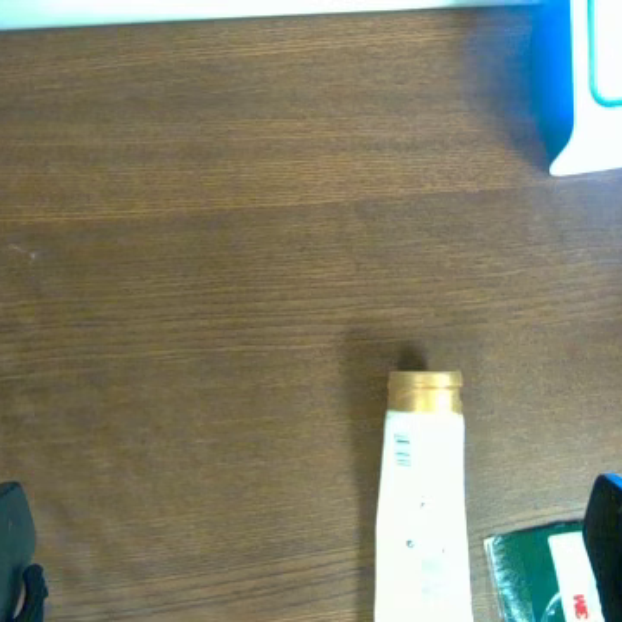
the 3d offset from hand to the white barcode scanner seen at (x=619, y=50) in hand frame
Should be 20.0cm right, 6.6cm up and 33.2cm forward.

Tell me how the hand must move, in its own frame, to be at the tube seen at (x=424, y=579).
It's 7.0cm right, 23.4cm down and 17.1cm forward.

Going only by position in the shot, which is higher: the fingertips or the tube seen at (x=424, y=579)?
The fingertips are higher in the shot.

